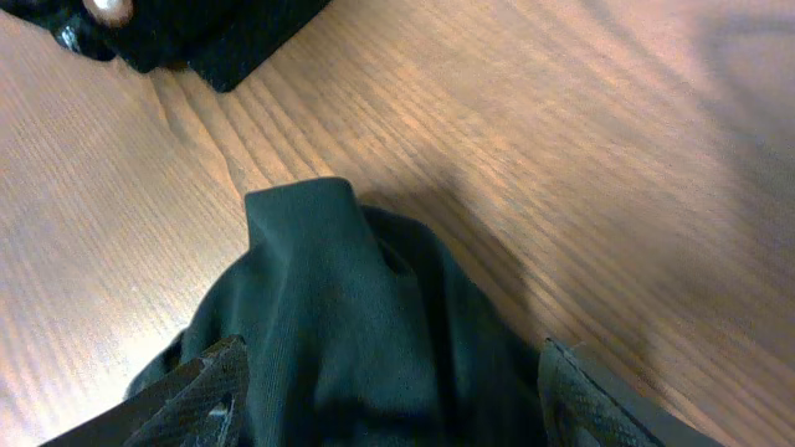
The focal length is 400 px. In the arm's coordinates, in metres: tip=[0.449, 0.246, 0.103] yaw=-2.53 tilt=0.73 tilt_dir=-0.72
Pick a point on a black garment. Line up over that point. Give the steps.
Black garment: pixel (390, 364)
Spot straight below the gripper: (420, 359)
Gap right in the picture ≈ -0.010 m
Gap up in the picture ≈ -0.002 m
Picture right, in the arm's axes = (cos(yaw), sin(yaw)) = (cos(-2.53), sin(-2.53)) = (-0.819, -0.574)
Picture up, in the arm's axes = (-sin(yaw), cos(yaw)) = (0.574, -0.819)
Move = gap right * picture right + gap up * picture up = -0.010 * (-0.819, -0.574) + (-0.002) * (0.574, -0.819) = (0.007, 0.007) m
Target = tip + move = (0.449, 0.246) + (0.007, 0.007) = (0.456, 0.253) m
Distance to move = sqrt(0.007^2 + 0.007^2) = 0.010 m
Lined up to begin with (within 0.02 m)? 0.010 < 0.02, so yes
